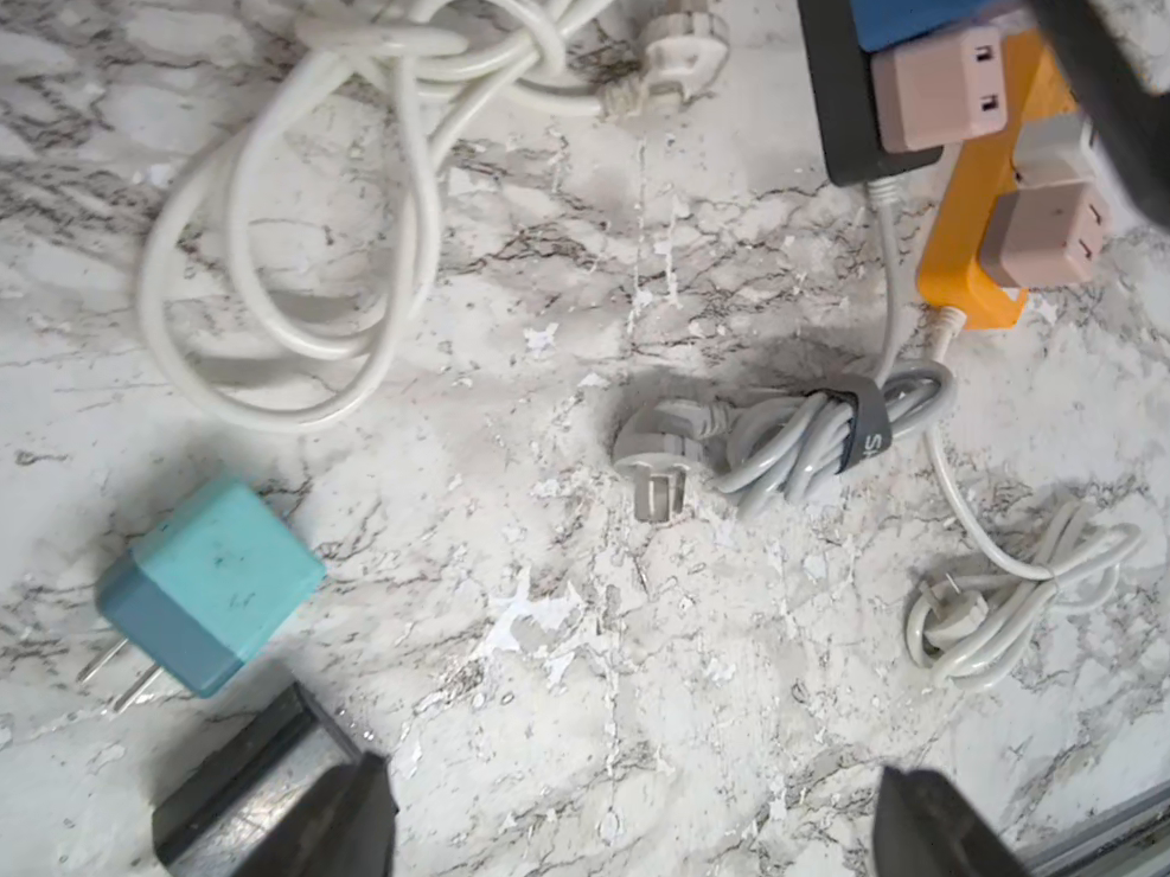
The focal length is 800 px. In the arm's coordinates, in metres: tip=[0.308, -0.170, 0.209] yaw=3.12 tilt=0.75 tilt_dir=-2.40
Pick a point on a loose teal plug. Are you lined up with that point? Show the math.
Loose teal plug: at (205, 580)
Spot straight below the gripper: (305, 545)
Offset right in the image: about -0.027 m
Offset up in the image: about -0.006 m
Image right, in the arm's axes = (cos(yaw), sin(yaw)) = (cos(3.12), sin(3.12)) = (-1.000, 0.022)
Image up, in the arm's axes = (-sin(yaw), cos(yaw)) = (-0.022, -1.000)
Move = offset right * image right + offset up * image up = -0.027 * (-1.000, 0.022) + (-0.006) * (-0.022, -1.000) = (0.027, 0.005) m
Target = tip + move = (0.308, -0.170) + (0.027, 0.005) = (0.335, -0.165) m
Length of the move = sqrt(0.027^2 + 0.005^2) = 0.027 m
Lined up (within 0.02 m)? 0.027 >= 0.02, so no
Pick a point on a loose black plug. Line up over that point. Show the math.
Loose black plug: at (222, 808)
Spot straight below the gripper: (305, 545)
Offset right in the image: about -0.022 m
Offset up in the image: about -0.067 m
Image right, in the arm's axes = (cos(yaw), sin(yaw)) = (cos(3.12), sin(3.12)) = (-1.000, 0.022)
Image up, in the arm's axes = (-sin(yaw), cos(yaw)) = (-0.022, -1.000)
Move = offset right * image right + offset up * image up = -0.022 * (-1.000, 0.022) + (-0.067) * (-0.022, -1.000) = (0.023, 0.067) m
Target = tip + move = (0.308, -0.170) + (0.023, 0.067) = (0.331, -0.103) m
Length of the move = sqrt(0.023^2 + 0.067^2) = 0.071 m
Lined up to begin with (within 0.02 m)? 0.071 >= 0.02, so no
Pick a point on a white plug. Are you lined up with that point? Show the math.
White plug: at (1057, 151)
Spot straight below the gripper: (305, 545)
Offset right in the image: about 0.339 m
Offset up in the image: about 0.149 m
Image right, in the arm's axes = (cos(yaw), sin(yaw)) = (cos(3.12), sin(3.12)) = (-1.000, 0.022)
Image up, in the arm's axes = (-sin(yaw), cos(yaw)) = (-0.022, -1.000)
Move = offset right * image right + offset up * image up = 0.339 * (-1.000, 0.022) + 0.149 * (-0.022, -1.000) = (-0.342, -0.142) m
Target = tip + move = (0.308, -0.170) + (-0.342, -0.142) = (-0.034, -0.312) m
Length of the move = sqrt((-0.342)^2 + (-0.142)^2) = 0.370 m
Lined up (within 0.02 m)? 0.370 >= 0.02, so no
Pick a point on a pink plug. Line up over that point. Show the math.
Pink plug: at (939, 102)
Spot straight below the gripper: (305, 545)
Offset right in the image: about 0.234 m
Offset up in the image: about 0.152 m
Image right, in the arm's axes = (cos(yaw), sin(yaw)) = (cos(3.12), sin(3.12)) = (-1.000, 0.022)
Image up, in the arm's axes = (-sin(yaw), cos(yaw)) = (-0.022, -1.000)
Move = offset right * image right + offset up * image up = 0.234 * (-1.000, 0.022) + 0.152 * (-0.022, -1.000) = (-0.237, -0.147) m
Target = tip + move = (0.308, -0.170) + (-0.237, -0.147) = (0.071, -0.317) m
Length of the move = sqrt((-0.237)^2 + (-0.147)^2) = 0.279 m
Lined up to begin with (within 0.02 m)? 0.279 >= 0.02, so no
